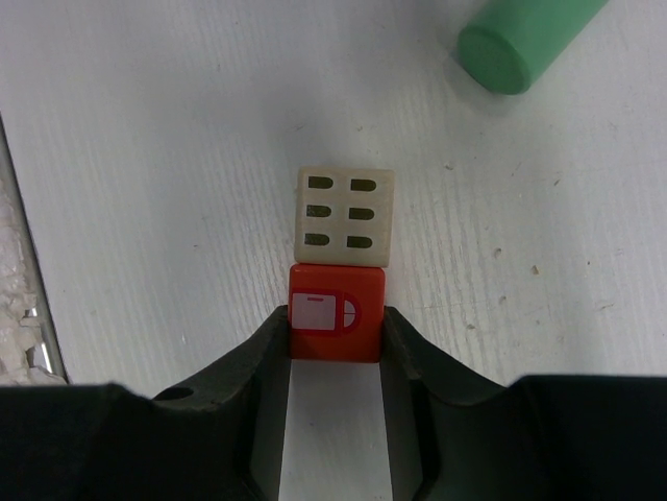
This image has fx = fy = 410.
**From the viewpoint of someone standing in front of the camera but facing away from the lens, on which side, right or left, does the orange cube at pixel <337, 302> sit relative to the green cylinder at pixel <513, 41>?**
left

**To stop the orange cube at pixel <337, 302> from being pushed sideways into the green cylinder at pixel <513, 41>, which side of the orange cube at pixel <337, 302> should a stopper go on, left or right, as the camera sees it?**
right

